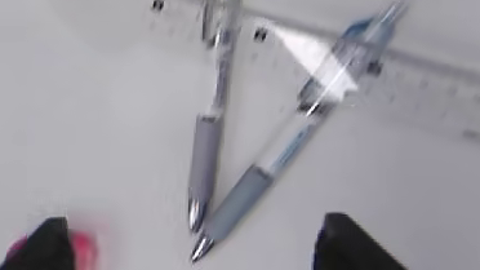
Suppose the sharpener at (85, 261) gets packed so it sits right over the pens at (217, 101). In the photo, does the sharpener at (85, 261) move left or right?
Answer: right
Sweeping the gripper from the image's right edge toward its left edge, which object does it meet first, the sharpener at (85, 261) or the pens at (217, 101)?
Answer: the pens
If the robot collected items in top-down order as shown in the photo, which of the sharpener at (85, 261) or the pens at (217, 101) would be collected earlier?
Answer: the pens
